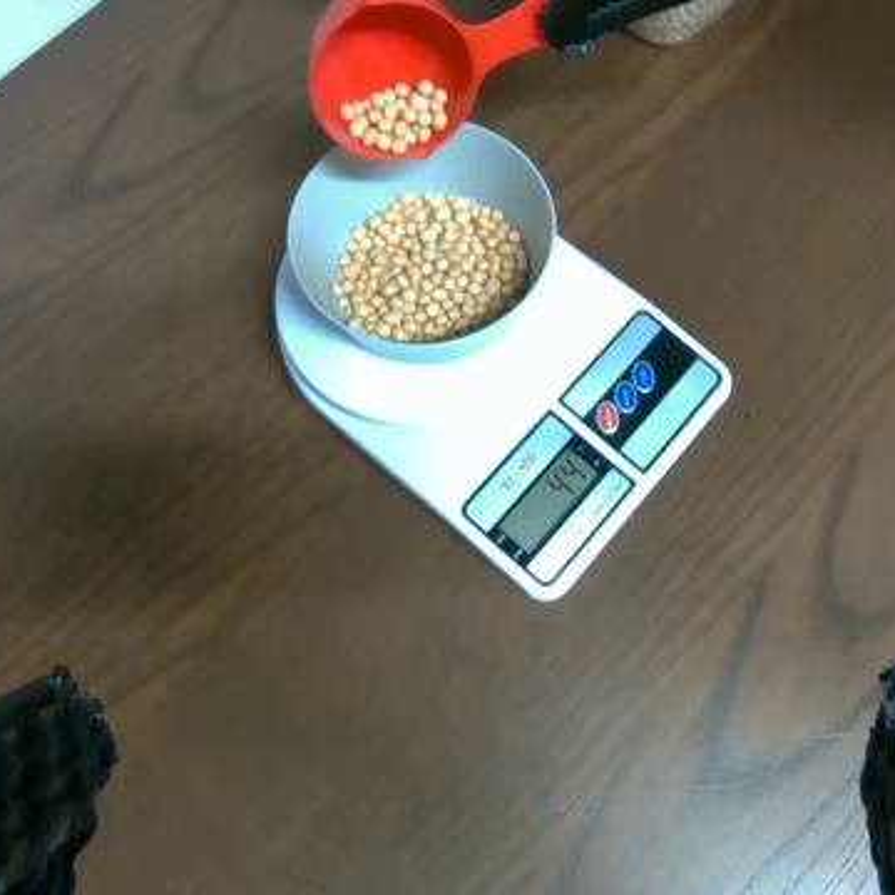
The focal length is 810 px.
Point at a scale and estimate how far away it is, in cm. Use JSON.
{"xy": [463, 436], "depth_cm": 39.5}
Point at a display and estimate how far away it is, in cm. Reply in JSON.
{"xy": [555, 486], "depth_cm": 39.1}
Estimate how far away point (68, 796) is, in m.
0.089
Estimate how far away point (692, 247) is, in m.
0.455
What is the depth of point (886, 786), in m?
0.093
